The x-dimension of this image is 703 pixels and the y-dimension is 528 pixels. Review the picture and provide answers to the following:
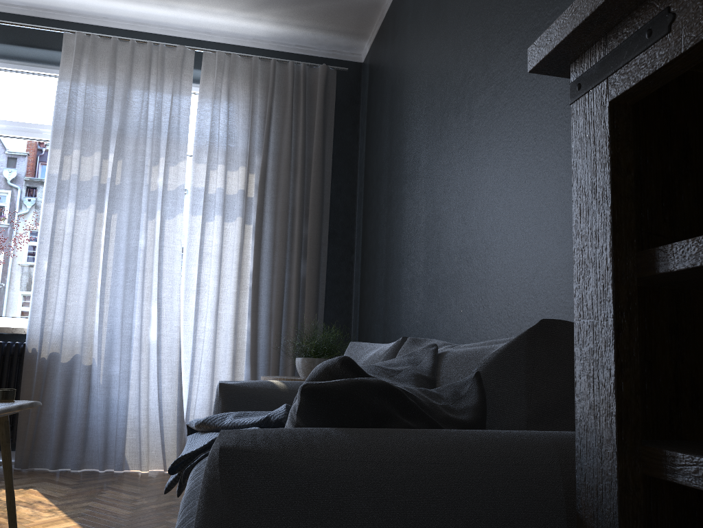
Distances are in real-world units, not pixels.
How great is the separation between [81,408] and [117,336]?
1.53 feet

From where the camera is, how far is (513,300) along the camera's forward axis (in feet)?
6.30

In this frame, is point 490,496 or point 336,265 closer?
point 490,496

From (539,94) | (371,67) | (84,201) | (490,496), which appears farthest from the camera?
(371,67)

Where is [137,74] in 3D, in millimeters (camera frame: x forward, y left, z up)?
(4068, 1429, 1329)

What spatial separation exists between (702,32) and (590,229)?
260 millimetres

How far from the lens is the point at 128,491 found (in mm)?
3141

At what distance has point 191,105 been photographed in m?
4.50

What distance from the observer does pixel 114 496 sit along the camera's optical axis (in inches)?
118

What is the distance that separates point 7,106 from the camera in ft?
13.9

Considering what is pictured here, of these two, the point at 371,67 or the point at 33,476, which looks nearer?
the point at 33,476

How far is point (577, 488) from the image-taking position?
784 millimetres

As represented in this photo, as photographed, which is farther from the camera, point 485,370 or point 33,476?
point 33,476

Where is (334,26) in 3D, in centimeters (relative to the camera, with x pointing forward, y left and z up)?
(422, 12, 171)

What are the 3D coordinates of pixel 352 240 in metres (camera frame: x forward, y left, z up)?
(4.40, -0.01, 0.24)

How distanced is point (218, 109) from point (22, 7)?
1.50m

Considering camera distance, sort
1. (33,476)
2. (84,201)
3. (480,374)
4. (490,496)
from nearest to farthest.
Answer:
(490,496)
(480,374)
(33,476)
(84,201)

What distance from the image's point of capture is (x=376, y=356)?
2.19 m

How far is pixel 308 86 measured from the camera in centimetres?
431

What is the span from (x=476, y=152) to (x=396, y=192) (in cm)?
112

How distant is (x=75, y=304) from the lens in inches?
148

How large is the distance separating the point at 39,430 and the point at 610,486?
3.72 m

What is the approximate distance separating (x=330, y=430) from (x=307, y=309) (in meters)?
3.18
